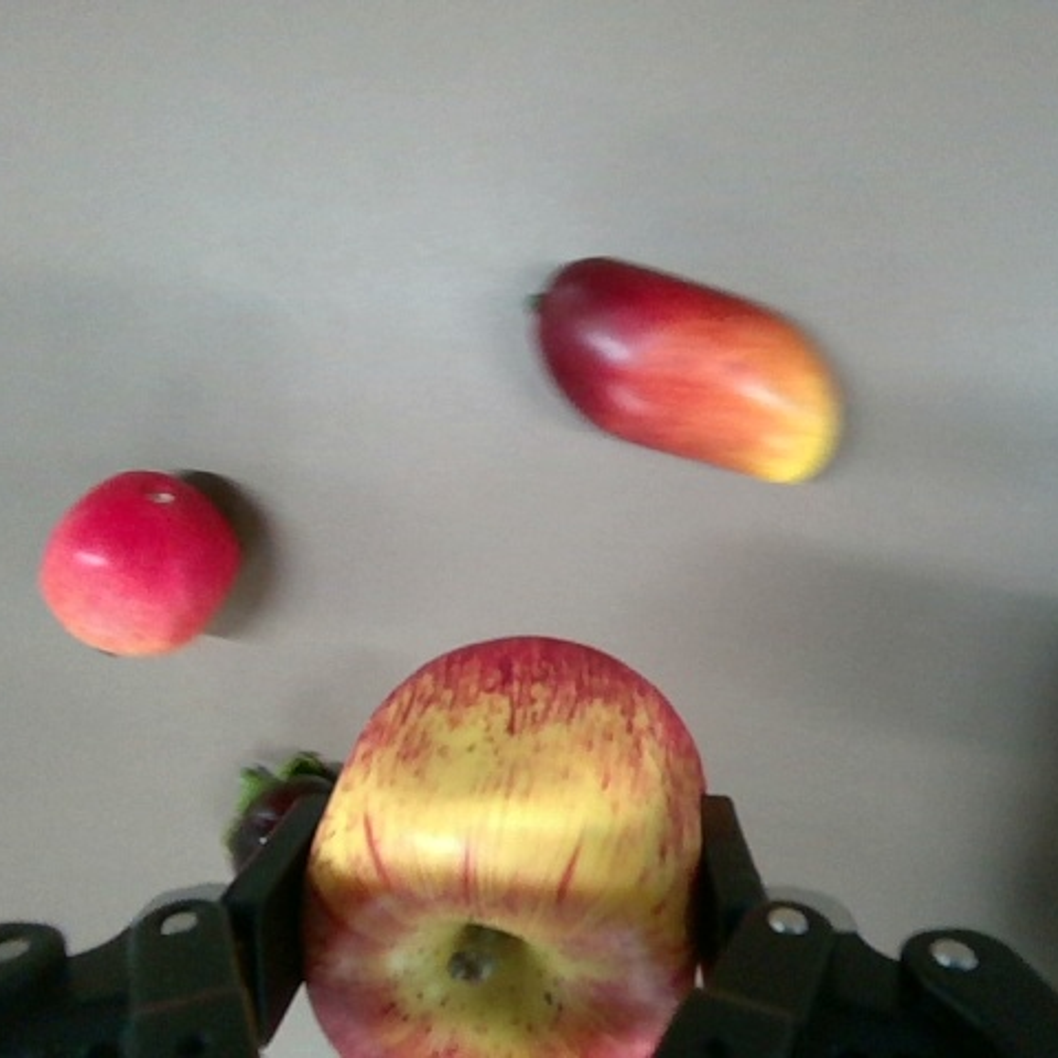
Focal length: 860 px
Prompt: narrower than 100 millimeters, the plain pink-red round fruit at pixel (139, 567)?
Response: yes

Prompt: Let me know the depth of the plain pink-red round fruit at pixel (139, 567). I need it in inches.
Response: 13.6 inches

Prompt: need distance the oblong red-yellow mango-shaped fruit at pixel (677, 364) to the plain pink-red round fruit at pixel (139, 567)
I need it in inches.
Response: 9.0 inches

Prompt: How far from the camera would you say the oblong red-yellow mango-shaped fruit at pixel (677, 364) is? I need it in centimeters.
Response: 29.9 centimeters

